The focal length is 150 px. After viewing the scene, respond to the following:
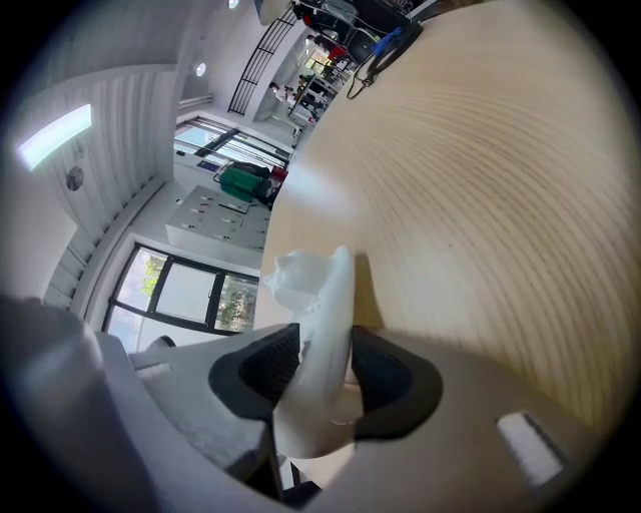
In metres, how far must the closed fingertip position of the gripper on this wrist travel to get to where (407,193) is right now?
0.13

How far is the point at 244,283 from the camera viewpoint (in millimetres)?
2268

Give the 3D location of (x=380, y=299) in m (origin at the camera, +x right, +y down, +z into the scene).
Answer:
(0.042, 0.036, 0.113)

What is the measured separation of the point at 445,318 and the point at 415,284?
2.9cm

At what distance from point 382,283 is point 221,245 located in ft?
6.63

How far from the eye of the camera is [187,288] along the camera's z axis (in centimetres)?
167.8

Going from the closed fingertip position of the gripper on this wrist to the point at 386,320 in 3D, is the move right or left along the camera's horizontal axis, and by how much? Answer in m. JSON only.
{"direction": "right", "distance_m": 0.051}

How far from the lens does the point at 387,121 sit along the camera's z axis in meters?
0.16

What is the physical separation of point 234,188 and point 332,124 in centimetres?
280.7

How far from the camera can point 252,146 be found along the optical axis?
431.3 cm

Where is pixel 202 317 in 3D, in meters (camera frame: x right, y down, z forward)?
(-1.655, 0.854, 1.626)

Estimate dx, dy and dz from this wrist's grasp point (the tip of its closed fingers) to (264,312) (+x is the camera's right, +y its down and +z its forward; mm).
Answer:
(-162, 109, 281)

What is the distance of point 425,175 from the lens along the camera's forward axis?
0.10 metres

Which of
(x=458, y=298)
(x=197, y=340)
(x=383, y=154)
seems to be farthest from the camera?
(x=197, y=340)

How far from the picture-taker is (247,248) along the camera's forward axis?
1750mm

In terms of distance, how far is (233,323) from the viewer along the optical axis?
184.8 cm

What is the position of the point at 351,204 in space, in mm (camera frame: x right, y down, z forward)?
(31, -61, 184)

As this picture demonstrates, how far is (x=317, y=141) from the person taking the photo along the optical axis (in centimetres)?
43.4

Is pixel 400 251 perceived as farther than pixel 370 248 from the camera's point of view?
No

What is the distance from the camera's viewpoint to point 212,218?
1.64 meters

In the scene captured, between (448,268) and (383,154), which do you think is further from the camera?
(383,154)

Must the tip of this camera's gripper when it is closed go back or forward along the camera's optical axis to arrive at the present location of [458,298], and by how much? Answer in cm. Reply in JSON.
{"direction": "back", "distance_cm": 3.9}

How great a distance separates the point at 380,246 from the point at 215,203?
2.37 metres

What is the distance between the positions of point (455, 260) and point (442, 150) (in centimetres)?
9.1

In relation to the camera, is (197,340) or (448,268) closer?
(448,268)

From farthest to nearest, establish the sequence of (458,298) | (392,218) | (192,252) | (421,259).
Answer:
(192,252)
(392,218)
(421,259)
(458,298)

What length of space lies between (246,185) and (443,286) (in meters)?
3.14
